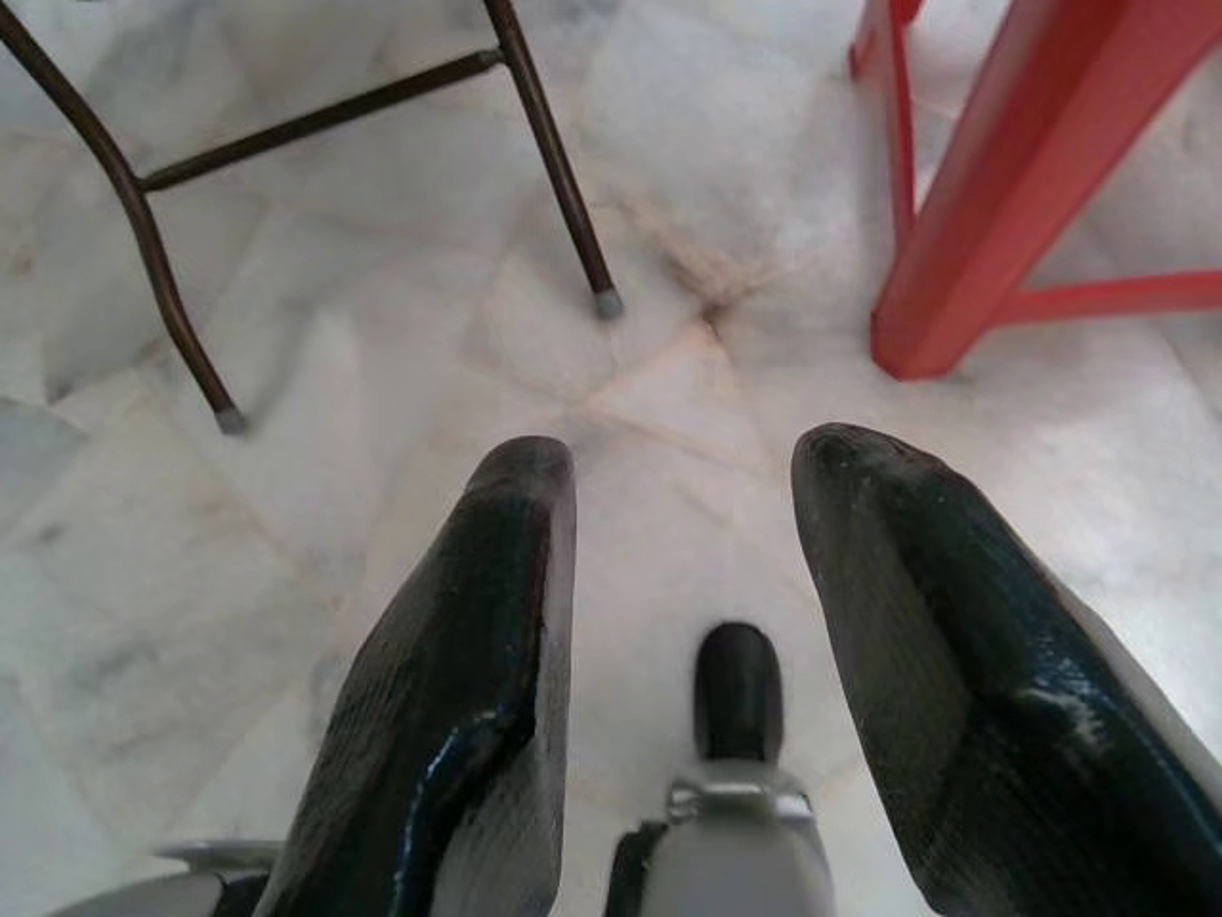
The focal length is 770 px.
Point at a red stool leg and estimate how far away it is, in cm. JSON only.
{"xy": [1075, 75], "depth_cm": 34.2}
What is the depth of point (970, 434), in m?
0.657
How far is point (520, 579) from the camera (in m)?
0.064
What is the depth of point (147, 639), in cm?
79.0
